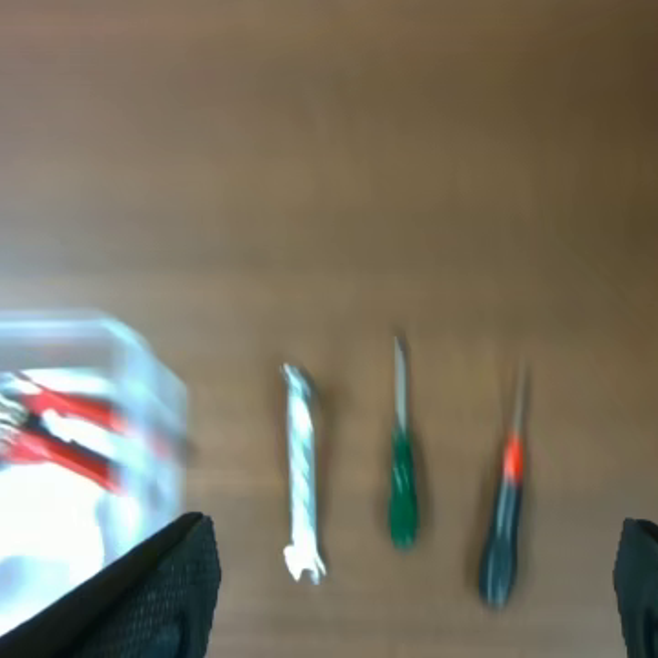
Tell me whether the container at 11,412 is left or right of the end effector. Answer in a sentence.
Relative to the gripper, the container is on the left.

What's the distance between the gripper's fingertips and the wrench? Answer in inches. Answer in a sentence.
The separation between the fingertips and the wrench measures 11.9 inches.

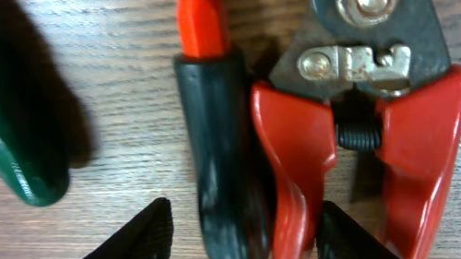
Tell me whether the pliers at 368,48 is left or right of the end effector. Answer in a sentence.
Relative to the gripper, the pliers at 368,48 are on the right.

